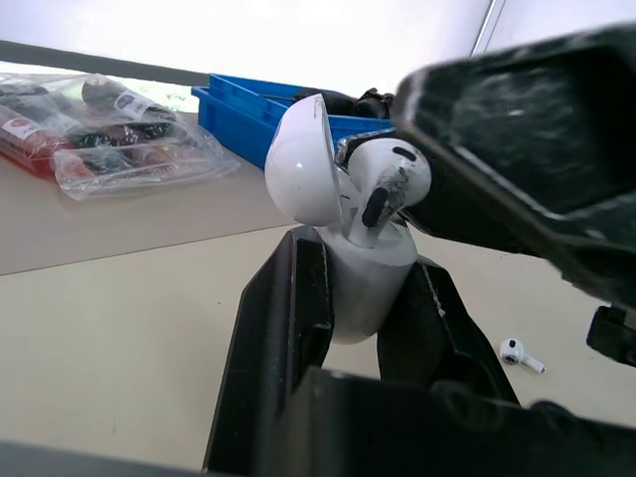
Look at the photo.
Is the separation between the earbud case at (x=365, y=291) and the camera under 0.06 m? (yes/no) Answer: no
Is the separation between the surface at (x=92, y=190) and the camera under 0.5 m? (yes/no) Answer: yes
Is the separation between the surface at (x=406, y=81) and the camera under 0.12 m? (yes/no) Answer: yes
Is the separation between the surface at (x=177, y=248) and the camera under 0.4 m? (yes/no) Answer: yes
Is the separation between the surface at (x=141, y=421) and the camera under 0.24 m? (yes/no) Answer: yes
